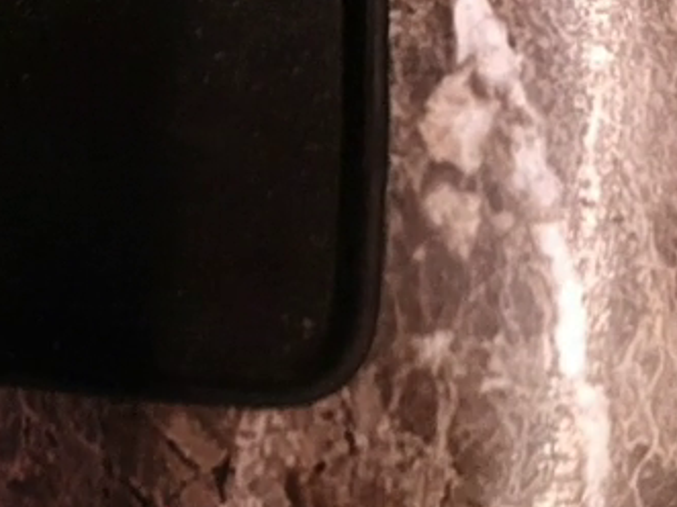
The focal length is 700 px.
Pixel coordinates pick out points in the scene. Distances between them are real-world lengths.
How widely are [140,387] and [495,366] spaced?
55 millimetres

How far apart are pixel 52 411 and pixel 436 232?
68 millimetres

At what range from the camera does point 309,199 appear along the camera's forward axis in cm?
10.2

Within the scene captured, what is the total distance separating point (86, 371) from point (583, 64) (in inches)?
3.58

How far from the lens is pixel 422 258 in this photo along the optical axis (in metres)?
0.104

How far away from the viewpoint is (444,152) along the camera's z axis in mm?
102

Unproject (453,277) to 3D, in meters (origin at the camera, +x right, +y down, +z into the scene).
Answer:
(0.017, 0.004, 0.104)

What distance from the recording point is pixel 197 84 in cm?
10.1

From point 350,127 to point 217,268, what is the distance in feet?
0.094

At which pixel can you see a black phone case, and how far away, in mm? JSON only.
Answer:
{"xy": [33, 133], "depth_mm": 102}

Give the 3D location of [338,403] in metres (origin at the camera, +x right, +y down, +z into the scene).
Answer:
(0.000, 0.023, 0.106)

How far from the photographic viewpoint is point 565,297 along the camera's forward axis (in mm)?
104

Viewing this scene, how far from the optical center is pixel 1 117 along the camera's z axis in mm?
102

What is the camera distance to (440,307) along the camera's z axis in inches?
4.12

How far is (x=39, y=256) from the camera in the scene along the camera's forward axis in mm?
104
